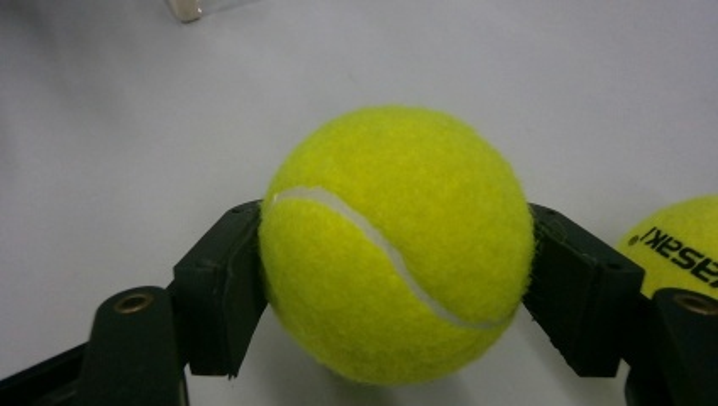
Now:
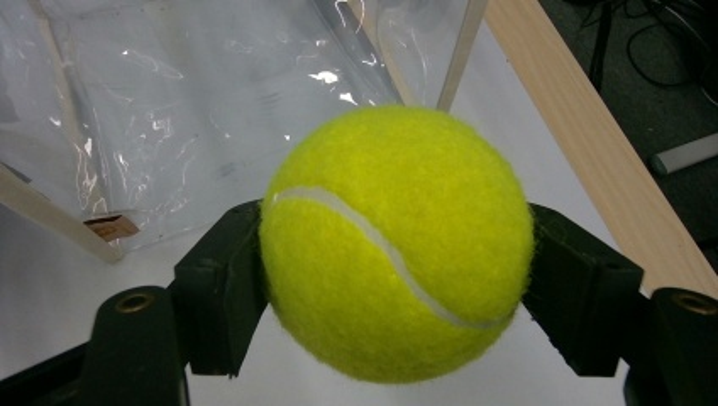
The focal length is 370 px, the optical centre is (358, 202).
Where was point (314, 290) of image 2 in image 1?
moved
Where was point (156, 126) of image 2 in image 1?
out of view
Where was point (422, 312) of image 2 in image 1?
moved
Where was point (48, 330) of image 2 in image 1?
[119, 86]
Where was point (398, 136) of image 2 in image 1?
moved
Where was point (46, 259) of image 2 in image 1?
[108, 23]
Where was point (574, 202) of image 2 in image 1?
out of view
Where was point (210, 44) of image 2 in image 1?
out of view
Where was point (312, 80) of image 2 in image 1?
out of view
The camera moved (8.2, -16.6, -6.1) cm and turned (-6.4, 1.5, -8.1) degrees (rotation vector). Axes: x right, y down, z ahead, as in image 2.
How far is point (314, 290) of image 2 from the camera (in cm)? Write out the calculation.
Match in image 1: it moved, so can't triangulate
Depth by eye ≈ 6.9 cm
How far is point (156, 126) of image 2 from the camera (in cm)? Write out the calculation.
Match in image 1: out of view, so can't triangulate
Depth by eye ≈ 27.3 cm
